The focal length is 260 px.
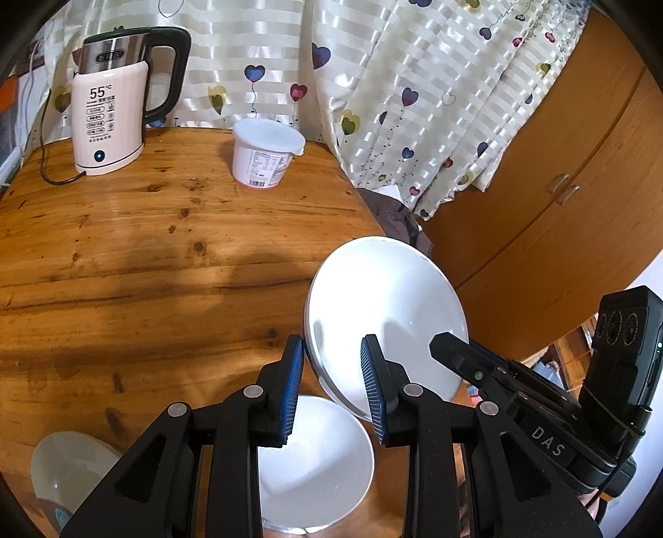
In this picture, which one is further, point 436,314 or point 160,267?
point 160,267

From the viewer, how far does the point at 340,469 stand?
0.579 ft

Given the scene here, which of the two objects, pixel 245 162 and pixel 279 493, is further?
pixel 245 162

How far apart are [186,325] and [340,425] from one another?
176mm

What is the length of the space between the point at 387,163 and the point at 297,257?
678 millimetres

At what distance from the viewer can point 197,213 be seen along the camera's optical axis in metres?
0.309

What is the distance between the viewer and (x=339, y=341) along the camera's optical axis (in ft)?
0.483

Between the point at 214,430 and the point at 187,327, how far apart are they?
0.195m

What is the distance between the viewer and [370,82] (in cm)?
48.3

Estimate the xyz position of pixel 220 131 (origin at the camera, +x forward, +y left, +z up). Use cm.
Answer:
(45.6, 23.9, 32.2)

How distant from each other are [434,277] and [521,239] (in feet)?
2.732

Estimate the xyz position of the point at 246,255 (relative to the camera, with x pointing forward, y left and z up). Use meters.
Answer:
(0.306, 0.103, 0.027)

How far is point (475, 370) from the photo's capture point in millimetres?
121

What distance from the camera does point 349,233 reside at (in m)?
0.417

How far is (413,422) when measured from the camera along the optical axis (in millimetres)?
66

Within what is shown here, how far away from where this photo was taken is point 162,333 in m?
0.209
